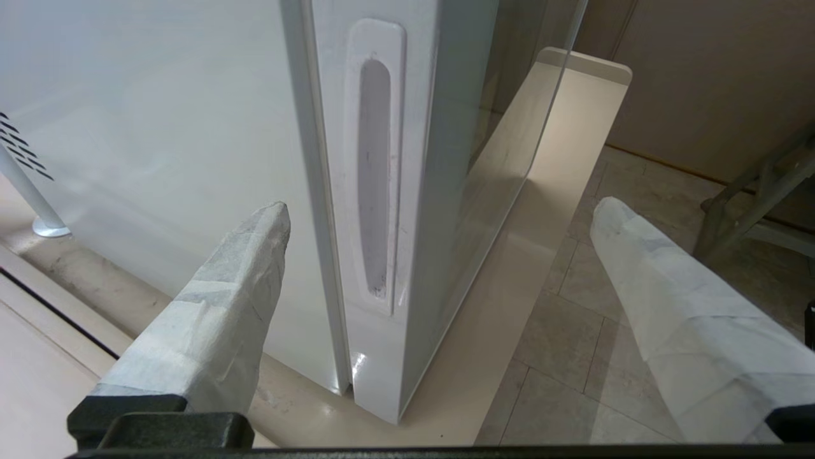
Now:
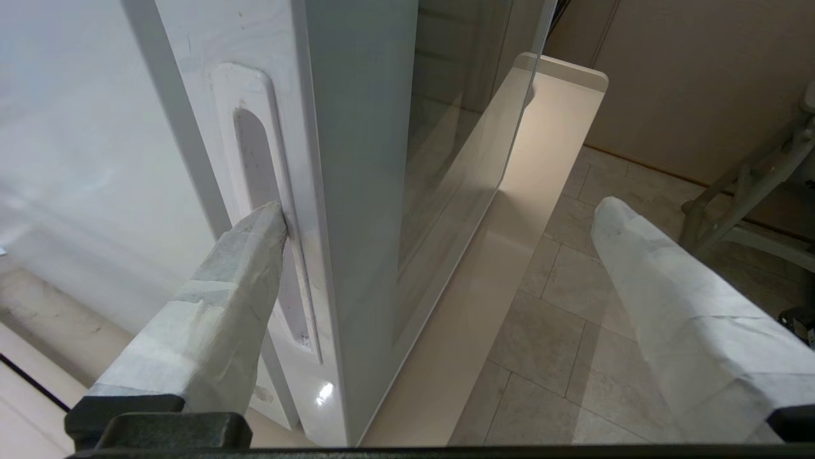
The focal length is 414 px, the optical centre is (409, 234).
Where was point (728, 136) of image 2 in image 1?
[749, 133]
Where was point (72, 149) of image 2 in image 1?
[182, 115]
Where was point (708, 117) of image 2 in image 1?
[728, 114]
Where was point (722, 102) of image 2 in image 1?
[744, 99]
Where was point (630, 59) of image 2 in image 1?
[649, 57]
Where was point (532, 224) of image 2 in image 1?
[559, 216]
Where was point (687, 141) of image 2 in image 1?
[707, 138]
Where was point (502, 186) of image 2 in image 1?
[530, 175]
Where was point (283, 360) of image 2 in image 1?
[350, 316]
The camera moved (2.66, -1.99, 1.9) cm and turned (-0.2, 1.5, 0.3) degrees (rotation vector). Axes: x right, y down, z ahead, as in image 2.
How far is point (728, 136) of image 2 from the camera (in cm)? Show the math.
Same point in image 1: (749, 133)
Lens distortion: small
Without the rotation = (749, 133) rotated by (0.2, -1.5, -0.3) degrees = (731, 132)
Shift in y = 132 - 136 = -4 px, too small to triangulate
Depth ≈ 184.1 cm
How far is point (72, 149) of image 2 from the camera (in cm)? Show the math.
Same point in image 1: (182, 115)
Lens distortion: small
Without the rotation = (182, 115) rotated by (0.2, -1.5, -0.3) degrees = (167, 113)
Shift in x = 167 - 72 = 95 px
Pixels from centre = 167 - 409 = -242 px
Depth = (focal length * move right - pixels from centre * move ahead) / shift = (414 * 2.66 - (-242) * 1.9) / 95 = (1101.24 - (-459.8)) / 95 = 1561.04 / 95 = 16.4 cm
